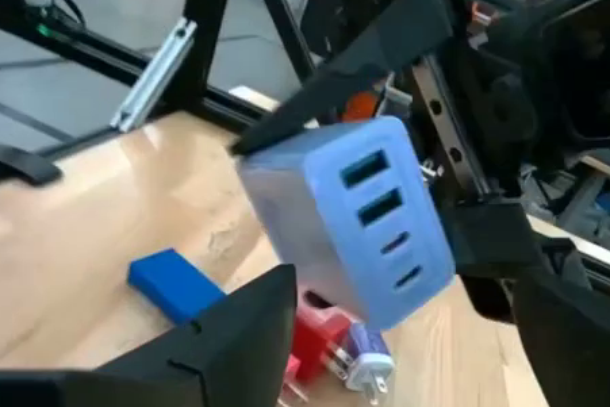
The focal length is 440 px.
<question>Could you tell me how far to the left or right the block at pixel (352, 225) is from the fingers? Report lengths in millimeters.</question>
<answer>Left: 12 mm</answer>
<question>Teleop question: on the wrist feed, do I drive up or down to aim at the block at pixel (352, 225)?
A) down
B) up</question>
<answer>B) up</answer>
